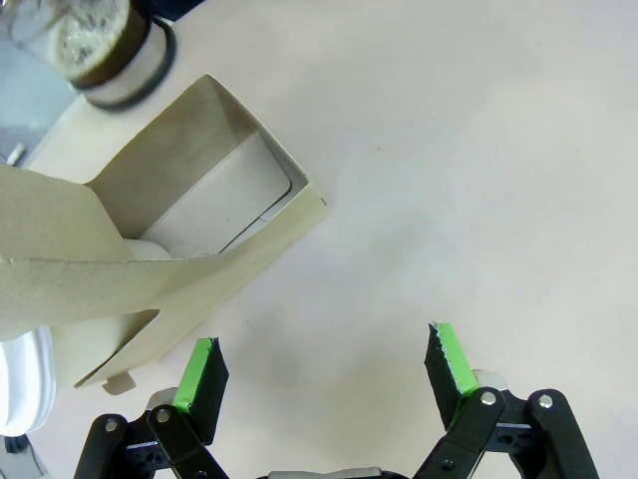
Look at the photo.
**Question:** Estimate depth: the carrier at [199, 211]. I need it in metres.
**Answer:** I'd estimate 0.264 m.

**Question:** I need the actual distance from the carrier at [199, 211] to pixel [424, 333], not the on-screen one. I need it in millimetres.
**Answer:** Close to 185 mm.

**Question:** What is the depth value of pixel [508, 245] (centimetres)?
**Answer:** 22.8 cm, roughly.

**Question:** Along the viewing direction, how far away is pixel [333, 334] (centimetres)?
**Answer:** Roughly 24.1 cm from the viewpoint.

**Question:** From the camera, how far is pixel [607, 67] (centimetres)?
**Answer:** About 22.3 cm from the camera.

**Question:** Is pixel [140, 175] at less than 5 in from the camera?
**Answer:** no

